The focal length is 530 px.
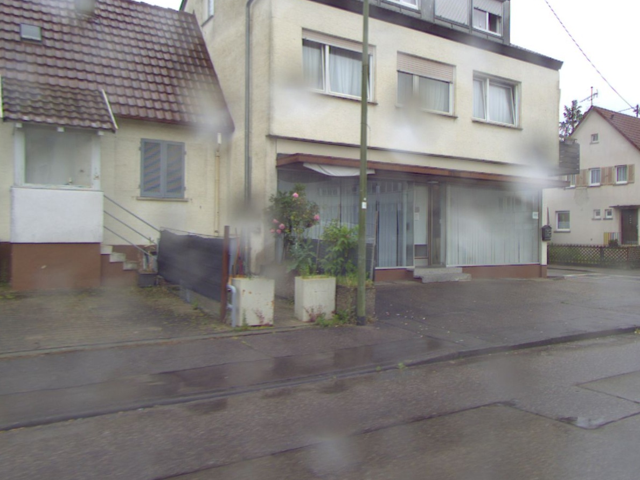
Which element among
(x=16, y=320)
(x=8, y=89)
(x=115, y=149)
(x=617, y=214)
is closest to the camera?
(x=16, y=320)

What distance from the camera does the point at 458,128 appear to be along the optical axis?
14816 mm

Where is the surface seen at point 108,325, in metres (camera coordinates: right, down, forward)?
(-3.06, 1.18, 7.69)

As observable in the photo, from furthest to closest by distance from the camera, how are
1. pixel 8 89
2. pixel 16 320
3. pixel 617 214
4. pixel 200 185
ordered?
pixel 617 214 > pixel 200 185 > pixel 8 89 > pixel 16 320

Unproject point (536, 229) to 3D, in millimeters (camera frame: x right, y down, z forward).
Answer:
(7009, -337, 17165)

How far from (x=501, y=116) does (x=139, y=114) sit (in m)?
10.6

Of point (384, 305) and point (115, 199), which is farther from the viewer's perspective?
point (115, 199)

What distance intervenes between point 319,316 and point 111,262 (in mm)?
5168

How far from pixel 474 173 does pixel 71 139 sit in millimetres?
10049

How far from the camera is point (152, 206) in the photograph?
42.0 feet

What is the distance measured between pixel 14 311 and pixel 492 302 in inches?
341

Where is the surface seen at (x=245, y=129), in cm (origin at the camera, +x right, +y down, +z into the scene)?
(-175, -251, 1254)

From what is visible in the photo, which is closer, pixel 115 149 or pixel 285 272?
pixel 285 272

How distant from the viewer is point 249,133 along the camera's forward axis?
40.6 ft

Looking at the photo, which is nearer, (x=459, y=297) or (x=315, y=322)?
(x=315, y=322)

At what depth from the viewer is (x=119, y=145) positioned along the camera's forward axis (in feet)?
40.6

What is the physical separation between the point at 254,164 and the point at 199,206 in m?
2.21

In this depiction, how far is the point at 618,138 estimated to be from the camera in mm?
33181

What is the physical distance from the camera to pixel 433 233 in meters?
15.5

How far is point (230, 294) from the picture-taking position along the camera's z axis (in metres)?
8.08

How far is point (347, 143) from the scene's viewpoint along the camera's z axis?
13.0 meters

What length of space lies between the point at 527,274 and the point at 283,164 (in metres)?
8.90

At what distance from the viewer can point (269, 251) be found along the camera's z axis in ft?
39.3
